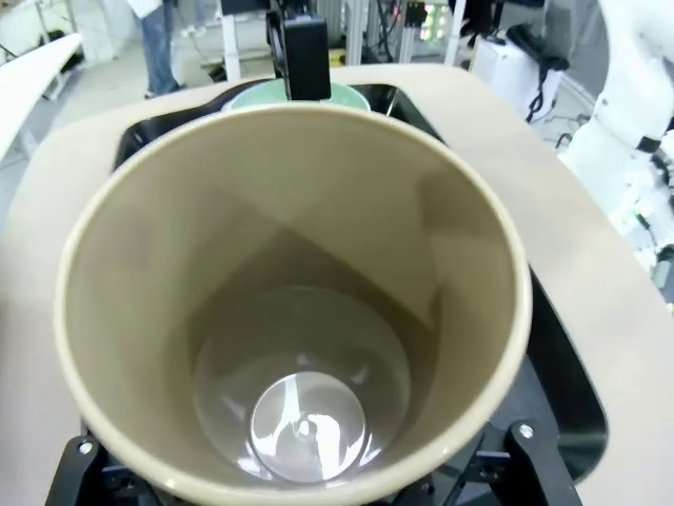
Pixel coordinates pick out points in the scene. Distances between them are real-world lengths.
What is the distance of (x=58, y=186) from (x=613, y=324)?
53.2 centimetres

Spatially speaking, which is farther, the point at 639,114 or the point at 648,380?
the point at 639,114

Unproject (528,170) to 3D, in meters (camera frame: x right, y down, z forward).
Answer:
(0.204, -0.094, 0.349)

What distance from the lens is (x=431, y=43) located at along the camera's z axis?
249.5 centimetres

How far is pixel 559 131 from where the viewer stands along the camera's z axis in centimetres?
197.1

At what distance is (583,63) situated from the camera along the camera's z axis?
2.424 m

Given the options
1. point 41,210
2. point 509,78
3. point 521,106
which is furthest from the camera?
point 521,106

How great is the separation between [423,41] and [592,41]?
1549 millimetres

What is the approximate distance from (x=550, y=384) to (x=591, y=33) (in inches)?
140.20

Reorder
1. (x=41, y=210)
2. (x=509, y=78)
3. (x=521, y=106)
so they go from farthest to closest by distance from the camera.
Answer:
(x=521, y=106) → (x=509, y=78) → (x=41, y=210)

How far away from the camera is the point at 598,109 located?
41.3 cm

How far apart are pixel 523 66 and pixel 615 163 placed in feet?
5.083

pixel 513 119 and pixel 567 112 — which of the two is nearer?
pixel 513 119

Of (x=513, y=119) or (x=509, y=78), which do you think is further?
(x=509, y=78)

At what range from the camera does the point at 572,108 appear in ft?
7.301

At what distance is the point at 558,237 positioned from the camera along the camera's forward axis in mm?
295

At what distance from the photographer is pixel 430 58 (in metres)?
2.511

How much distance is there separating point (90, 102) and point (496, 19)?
2908mm

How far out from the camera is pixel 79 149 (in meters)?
0.360

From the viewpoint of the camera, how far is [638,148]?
1.245ft

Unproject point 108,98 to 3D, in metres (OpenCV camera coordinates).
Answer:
(-1.548, -1.143, 2.204)

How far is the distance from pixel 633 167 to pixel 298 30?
0.489m

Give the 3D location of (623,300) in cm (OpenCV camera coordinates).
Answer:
(25.1, 3.4, 25.6)
